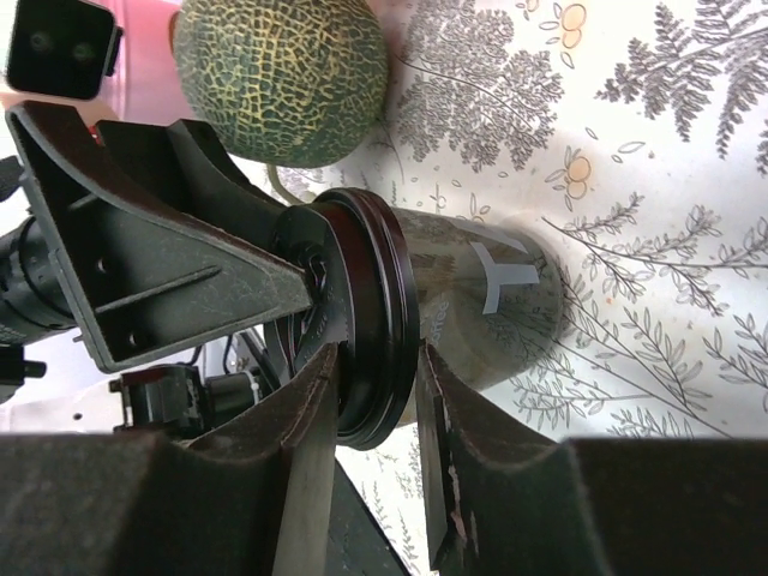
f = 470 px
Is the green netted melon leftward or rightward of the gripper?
left
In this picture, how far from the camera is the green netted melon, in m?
0.228 m
